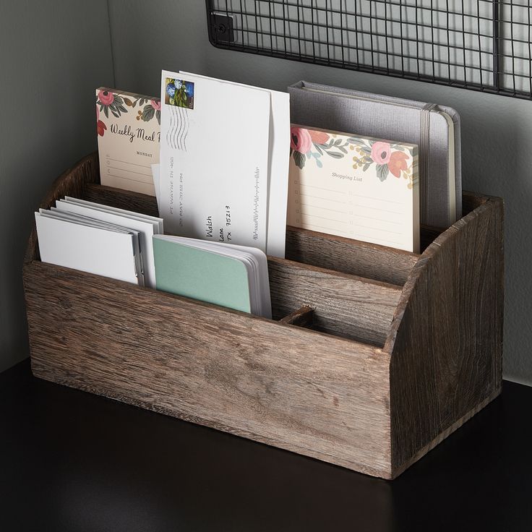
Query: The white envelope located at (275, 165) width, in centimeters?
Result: 13.4 cm
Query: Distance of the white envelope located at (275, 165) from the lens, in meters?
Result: 1.535 m
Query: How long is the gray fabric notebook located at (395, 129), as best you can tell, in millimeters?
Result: 185 mm
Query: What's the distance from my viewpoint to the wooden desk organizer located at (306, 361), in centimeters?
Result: 145.1 cm
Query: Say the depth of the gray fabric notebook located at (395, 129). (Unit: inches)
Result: 60.0 in
